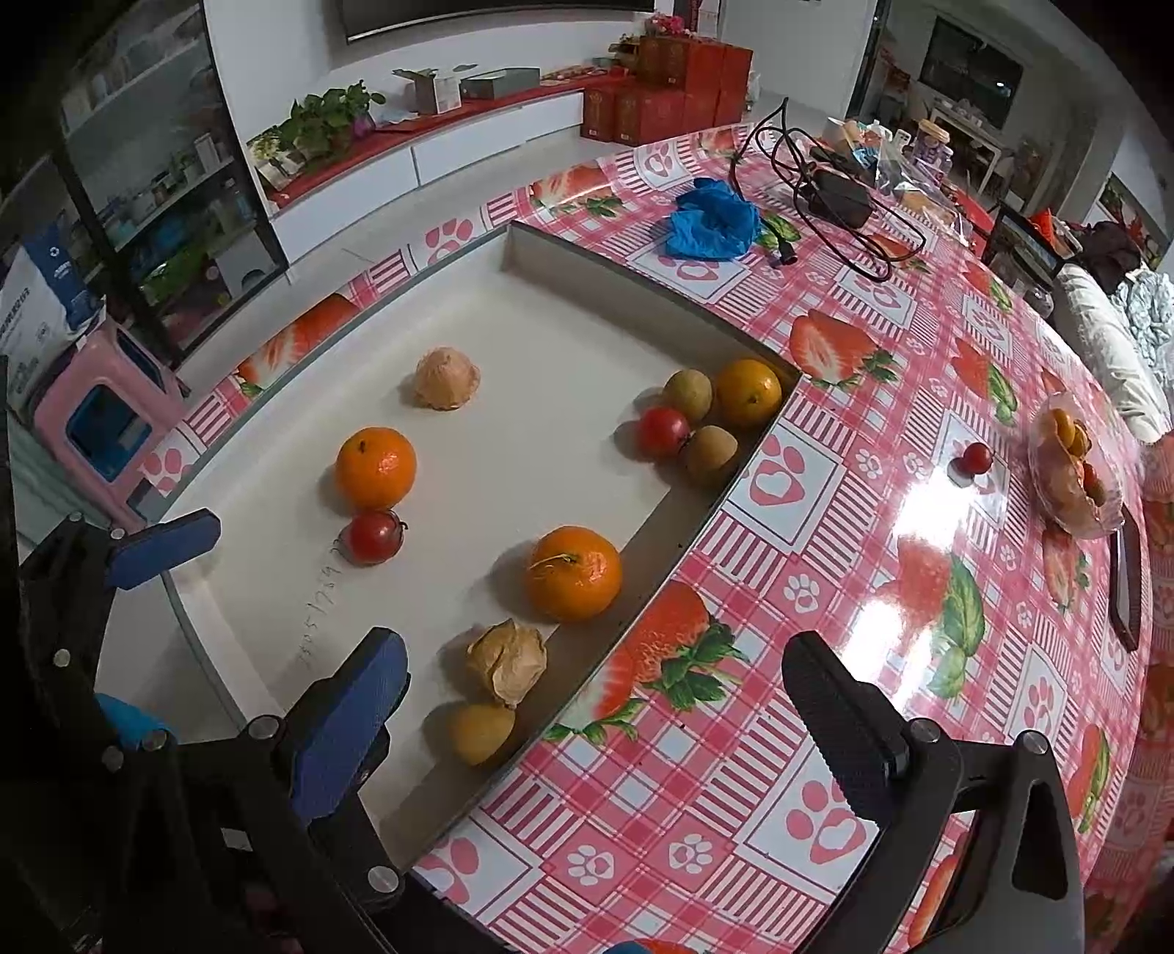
Could you figure out which of the shallow white tray at <587, 309> and the husked physalis at <506, 660> is farther away?
The shallow white tray.
What's the depth of the mandarin at <572, 572> in this frame? Give it in cm.
Approx. 15.8 centimeters.
the mandarin at <572, 572> how wide
Give it in cm.
Approx. 3.6 centimeters.
What depth would a depth sensor at the camera report for the small yellow fruit at <480, 732>? Give it in cm.
Approx. 13.7 centimeters.
